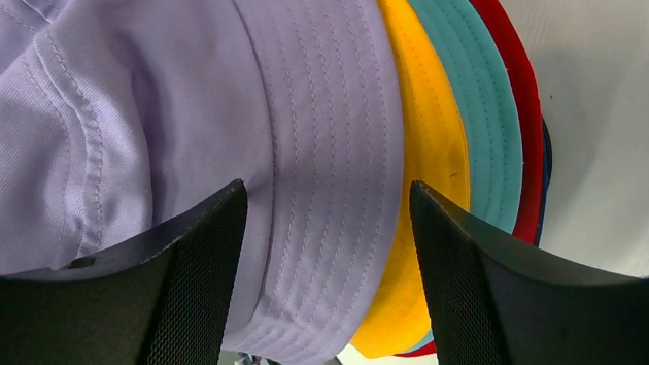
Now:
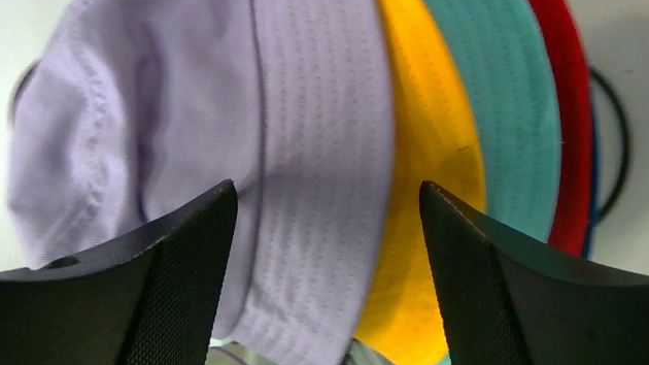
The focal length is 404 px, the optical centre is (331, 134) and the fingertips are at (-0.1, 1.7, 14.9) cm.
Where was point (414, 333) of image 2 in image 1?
[393, 324]
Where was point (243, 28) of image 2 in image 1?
[239, 45]
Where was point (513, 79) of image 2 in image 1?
[485, 109]
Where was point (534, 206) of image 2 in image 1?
[501, 214]
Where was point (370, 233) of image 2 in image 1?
[381, 242]
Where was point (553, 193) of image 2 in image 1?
[517, 203]
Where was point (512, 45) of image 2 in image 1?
[484, 81]
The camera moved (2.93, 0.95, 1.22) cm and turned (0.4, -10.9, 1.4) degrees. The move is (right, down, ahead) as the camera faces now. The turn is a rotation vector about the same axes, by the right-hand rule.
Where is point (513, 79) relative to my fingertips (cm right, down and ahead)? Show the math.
Match in image 1: (485, 109)
Lens distortion: small
Corrected for the turn = (485, 109) rotated by (-0.4, 10.9, -1.4) degrees = (580, 104)
Disparity in x = 580 - 513 = 67 px
Pixels from centre = 580 - 331 = 249 px
Depth = (focal length * move right - pixels from centre * move ahead) / disparity = (404 * 2.93 - 249 * 1.22) / 67 = (1183.72 - 303.78) / 67 = 879.94 / 67 = 13.1 cm
Right of the camera = (x - centre x) * depth / focal length = (513 - 331) * 13.1 / 404 = 5.9 cm
Down from the camera = (y - centre y) * depth / focal length = (79 - 134) * 13.1 / 404 = -1.8 cm
Offset = (right, down, depth) - fingertips = (5.9, -1.8, 13.1) - (-0.1, 1.7, 14.9) = (6.0, -3.5, -1.8) cm
Between the fingers? no
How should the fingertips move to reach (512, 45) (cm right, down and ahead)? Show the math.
Match in image 1: (484, 81)
Lens distortion: small
Corrected for the turn = (484, 81) rotated by (-0.4, 10.9, -1.4) degrees = (578, 74)
Disparity in x = 578 - 512 = 66 px
Pixels from centre = 578 - 331 = 247 px
Depth = (focal length * move right - pixels from centre * move ahead) / disparity = (404 * 2.93 - 247 * 1.22) / 66 = (1183.72 - 301.34) / 66 = 882.38 / 66 = 13.4 cm
Right of the camera = (x - centre x) * depth / focal length = (512 - 331) * 13.4 / 404 = 6.0 cm
Down from the camera = (y - centre y) * depth / focal length = (45 - 134) * 13.4 / 404 = -3.0 cm
Offset = (right, down, depth) - fingertips = (6.0, -3.0, 13.4) - (-0.1, 1.7, 14.9) = (6.1, -4.7, -1.5) cm
Between the fingers? no
